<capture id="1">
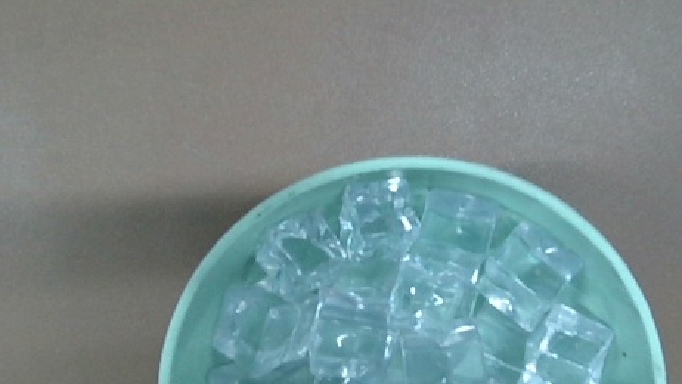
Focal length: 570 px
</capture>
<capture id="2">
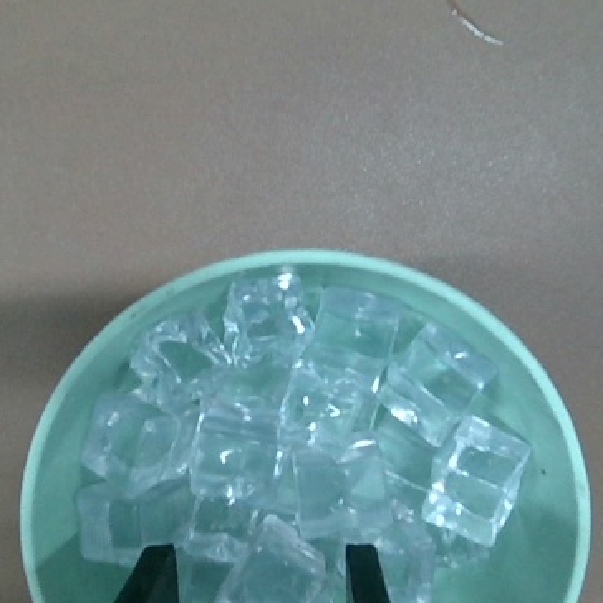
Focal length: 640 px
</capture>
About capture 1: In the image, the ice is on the right.
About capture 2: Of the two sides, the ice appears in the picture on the right.
